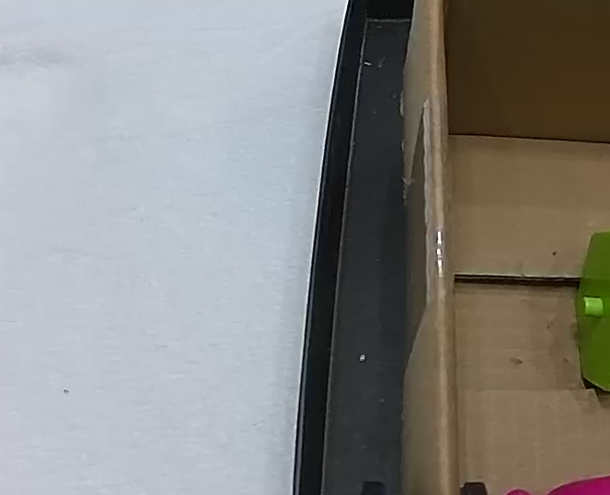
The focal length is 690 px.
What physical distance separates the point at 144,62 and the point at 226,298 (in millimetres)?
151

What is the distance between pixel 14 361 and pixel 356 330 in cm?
14.2

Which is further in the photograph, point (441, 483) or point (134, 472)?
point (134, 472)

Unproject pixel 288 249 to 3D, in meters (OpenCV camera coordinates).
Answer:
(-0.007, 0.001, 0.275)

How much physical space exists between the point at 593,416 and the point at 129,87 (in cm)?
26.4

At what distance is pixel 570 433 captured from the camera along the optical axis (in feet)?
0.687

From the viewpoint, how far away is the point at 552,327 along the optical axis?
23.2 cm

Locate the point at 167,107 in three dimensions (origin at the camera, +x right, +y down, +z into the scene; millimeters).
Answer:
(-68, -68, 326)

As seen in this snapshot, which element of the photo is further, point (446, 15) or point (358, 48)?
point (358, 48)

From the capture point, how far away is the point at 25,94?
34.9 cm

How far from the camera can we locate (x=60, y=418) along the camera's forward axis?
250 millimetres

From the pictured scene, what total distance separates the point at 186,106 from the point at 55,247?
0.296 ft

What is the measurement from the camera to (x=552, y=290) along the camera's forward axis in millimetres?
240

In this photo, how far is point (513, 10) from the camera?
0.225 meters

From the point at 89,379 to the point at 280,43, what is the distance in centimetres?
18.7

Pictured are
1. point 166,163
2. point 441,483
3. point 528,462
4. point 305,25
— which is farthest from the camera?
point 305,25

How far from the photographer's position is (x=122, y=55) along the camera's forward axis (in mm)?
353

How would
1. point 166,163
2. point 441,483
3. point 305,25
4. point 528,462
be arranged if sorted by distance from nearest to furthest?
point 441,483 → point 528,462 → point 166,163 → point 305,25

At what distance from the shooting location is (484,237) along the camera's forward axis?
0.829 ft

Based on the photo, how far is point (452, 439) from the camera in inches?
5.34

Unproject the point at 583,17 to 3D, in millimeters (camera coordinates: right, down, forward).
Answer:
(95, -85, 222)

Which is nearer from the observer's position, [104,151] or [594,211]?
[594,211]

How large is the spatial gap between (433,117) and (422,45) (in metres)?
0.038
